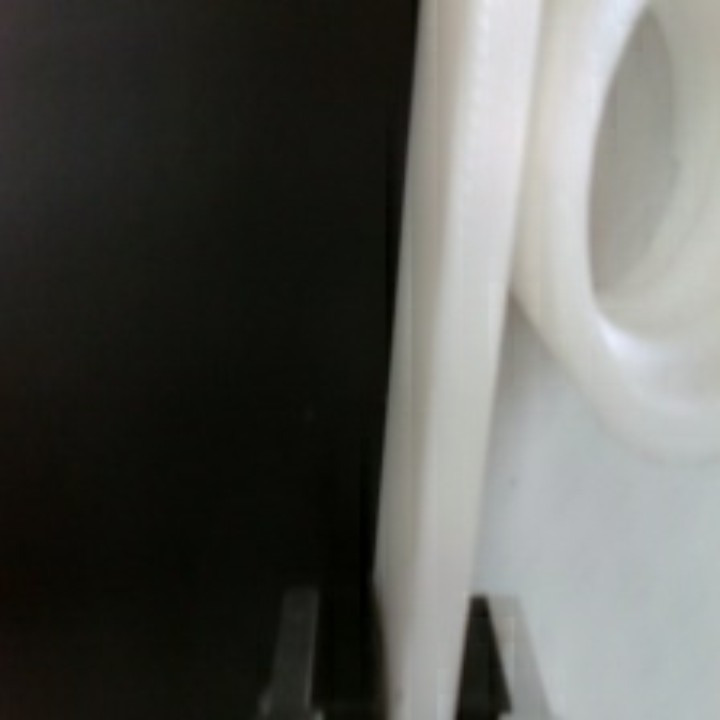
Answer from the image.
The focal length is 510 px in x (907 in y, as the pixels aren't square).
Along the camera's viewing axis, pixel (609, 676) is 11.0 cm out.
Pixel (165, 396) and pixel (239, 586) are 2.4 cm apart.
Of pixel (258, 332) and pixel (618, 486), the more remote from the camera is pixel (618, 486).
